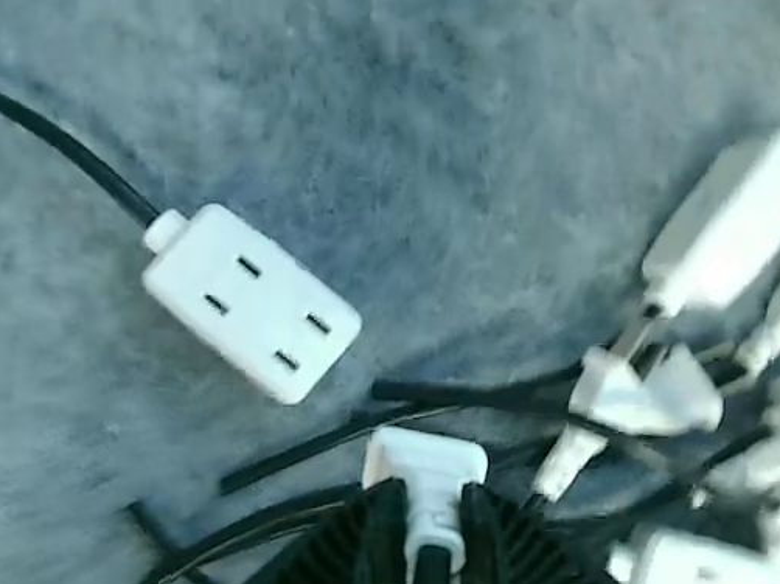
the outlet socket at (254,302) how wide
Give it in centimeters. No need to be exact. 3cm
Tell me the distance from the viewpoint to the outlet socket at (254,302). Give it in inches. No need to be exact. 7in
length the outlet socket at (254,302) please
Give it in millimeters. 56mm
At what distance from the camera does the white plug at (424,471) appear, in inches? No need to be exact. 5in
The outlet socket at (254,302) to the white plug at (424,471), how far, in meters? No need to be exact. 0.07m
